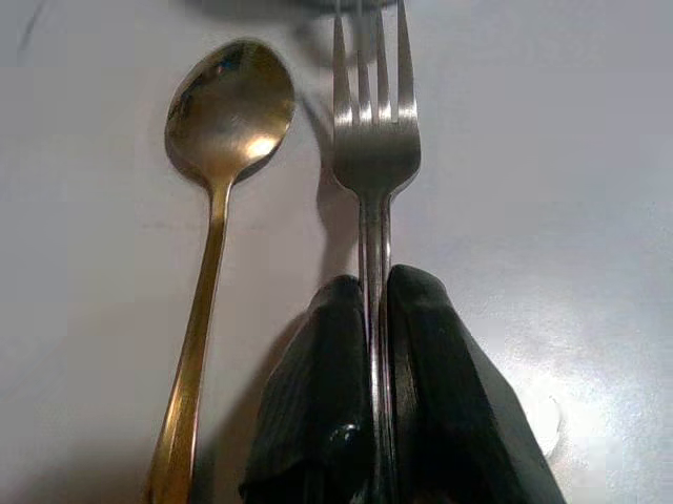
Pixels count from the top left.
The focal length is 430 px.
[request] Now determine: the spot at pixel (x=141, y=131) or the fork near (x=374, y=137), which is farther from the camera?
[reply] the spot at pixel (x=141, y=131)
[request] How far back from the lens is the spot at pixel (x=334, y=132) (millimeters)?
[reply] about 123 mm
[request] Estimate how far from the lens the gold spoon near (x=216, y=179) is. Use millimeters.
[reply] about 134 mm
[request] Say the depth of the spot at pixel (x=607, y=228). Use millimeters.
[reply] about 126 mm
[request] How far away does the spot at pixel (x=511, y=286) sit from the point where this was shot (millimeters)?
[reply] about 120 mm
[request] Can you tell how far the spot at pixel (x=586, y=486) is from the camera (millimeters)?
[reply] about 97 mm
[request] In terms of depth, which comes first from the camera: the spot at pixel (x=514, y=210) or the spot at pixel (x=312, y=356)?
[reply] the spot at pixel (x=312, y=356)
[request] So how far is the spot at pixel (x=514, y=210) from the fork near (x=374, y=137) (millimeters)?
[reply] about 49 mm
